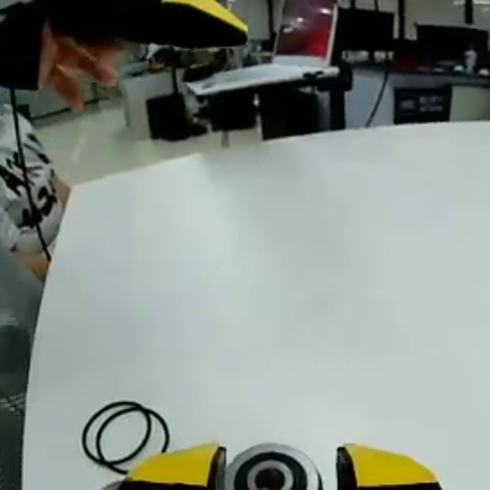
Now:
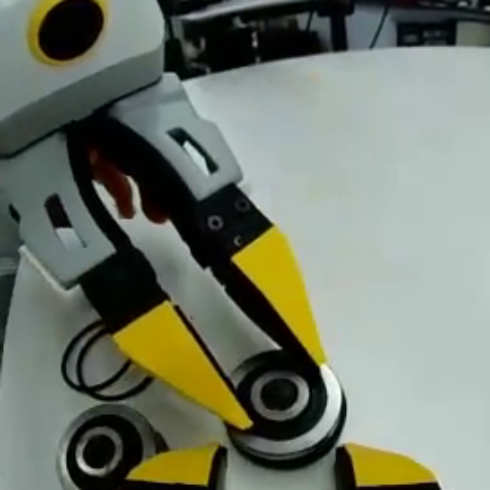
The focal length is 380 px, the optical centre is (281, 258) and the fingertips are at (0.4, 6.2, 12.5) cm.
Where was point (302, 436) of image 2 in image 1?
out of view
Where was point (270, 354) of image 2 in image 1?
[262, 449]
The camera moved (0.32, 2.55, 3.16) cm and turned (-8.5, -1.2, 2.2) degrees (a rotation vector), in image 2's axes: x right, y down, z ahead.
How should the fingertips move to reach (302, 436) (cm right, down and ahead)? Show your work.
In image 1: out of view, so can't triangulate
Depth by eye ≈ 11.0 cm
Right of the camera ≈ 0.7 cm
Down from the camera ≈ 5.6 cm
From the fingertips = (right, down, depth) − fingertips = (0.7, 5.6, 11.0) − (0.4, 6.2, 12.5) = (0.3, -0.6, -1.5) cm
Would closing now pinch that exact spot? yes
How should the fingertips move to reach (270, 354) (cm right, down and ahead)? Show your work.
In image 1: (262, 449)
Lens distortion: too large to triangulate
Depth by eye ≈ 13.4 cm
Right of the camera = (x − centre x) × depth ÷ focal length = (270 − 281) × 13.4 ÷ 380 = -0.4 cm
Down from the camera = (y − centre y) × depth ÷ focal length = (354 − 258) × 13.4 ÷ 380 = 3.4 cm
From the fingertips = (right, down, depth) − fingertips = (-0.4, 3.4, 13.4) − (0.4, 6.2, 12.5) = (-0.8, -2.8, 0.9) cm
Would closing now pinch that exact spot? no
